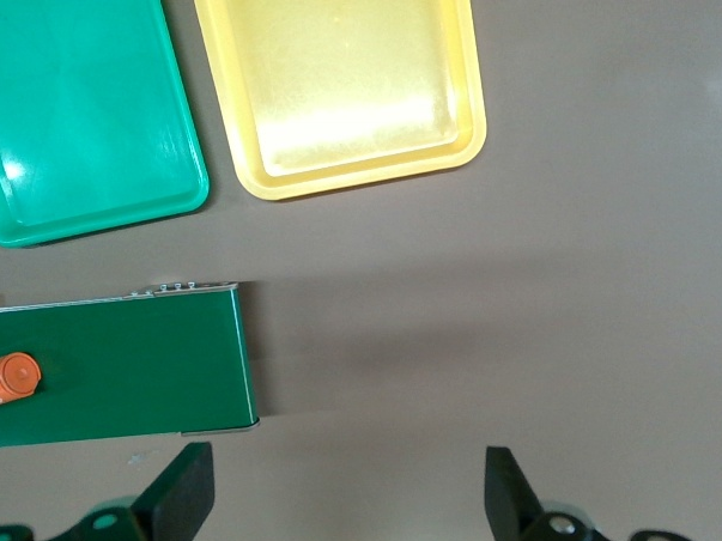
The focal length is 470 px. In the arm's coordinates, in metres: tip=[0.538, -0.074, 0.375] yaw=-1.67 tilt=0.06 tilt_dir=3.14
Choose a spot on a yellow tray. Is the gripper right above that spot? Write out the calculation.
Yellow tray: pixel (345, 92)
Spot straight below the gripper: (369, 285)
Error right in the picture ≈ -0.021 m
Error up in the picture ≈ 0.208 m
Picture right, in the arm's axes = (cos(yaw), sin(yaw)) = (cos(-1.67), sin(-1.67)) = (-0.099, -0.995)
Picture up, in the arm's axes = (-sin(yaw), cos(yaw)) = (0.995, -0.099)
Move = error right · picture right + error up · picture up = -0.021 · (-0.099, -0.995) + 0.208 · (0.995, -0.099) = (0.209, 0.000) m
Goal = tip + move = (0.538, -0.074) + (0.209, 0.000) = (0.747, -0.074) m
Distance to move = √(0.209² + 0.000²) = 0.209 m
Lined up (within 0.02 m)? 0.209 ≥ 0.02, so no
